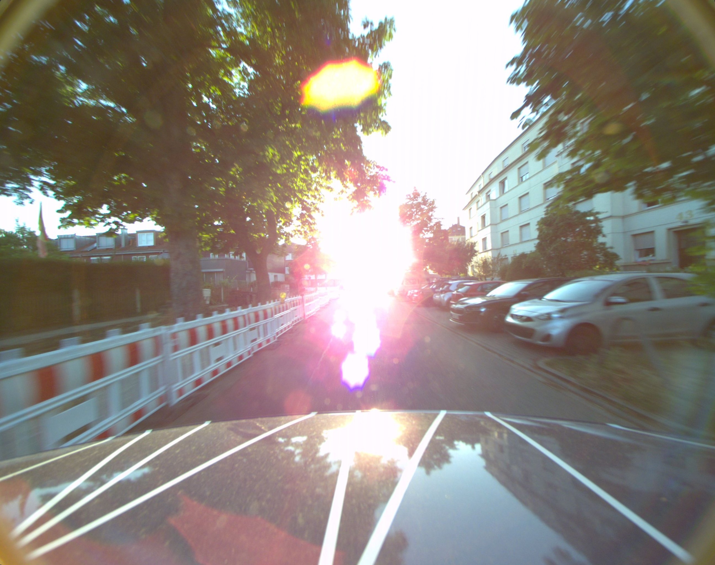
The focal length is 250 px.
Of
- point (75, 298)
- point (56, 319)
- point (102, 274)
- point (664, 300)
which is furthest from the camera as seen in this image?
point (102, 274)

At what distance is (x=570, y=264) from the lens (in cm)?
1515

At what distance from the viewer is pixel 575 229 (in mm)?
14469

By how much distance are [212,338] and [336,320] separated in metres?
7.65

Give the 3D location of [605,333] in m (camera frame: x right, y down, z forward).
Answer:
(4.50, 0.88, 4.59)

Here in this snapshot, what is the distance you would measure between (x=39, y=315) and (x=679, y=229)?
27349 mm

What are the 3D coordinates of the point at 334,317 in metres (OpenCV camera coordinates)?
(-1.24, 1.60, 12.69)

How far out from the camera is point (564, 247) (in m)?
15.1

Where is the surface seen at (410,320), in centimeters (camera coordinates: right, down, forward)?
(224, 155, 1098)

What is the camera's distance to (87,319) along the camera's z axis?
351 inches

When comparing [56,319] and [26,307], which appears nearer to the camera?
[26,307]

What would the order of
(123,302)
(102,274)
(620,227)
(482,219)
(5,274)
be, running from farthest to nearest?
(482,219) > (620,227) > (123,302) > (102,274) > (5,274)

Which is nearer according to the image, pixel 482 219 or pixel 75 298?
pixel 75 298

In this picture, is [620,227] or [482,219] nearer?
[620,227]

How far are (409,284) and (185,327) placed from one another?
18125 mm

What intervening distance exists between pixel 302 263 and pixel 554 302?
79.5ft

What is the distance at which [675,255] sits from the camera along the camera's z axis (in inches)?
533

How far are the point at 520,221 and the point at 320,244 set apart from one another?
20899 millimetres

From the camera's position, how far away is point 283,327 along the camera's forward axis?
25.9 feet

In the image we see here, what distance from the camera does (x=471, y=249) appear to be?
31.3m

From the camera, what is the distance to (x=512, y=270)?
17.8m

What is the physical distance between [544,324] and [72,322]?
45.1 ft

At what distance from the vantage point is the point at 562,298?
5860 mm
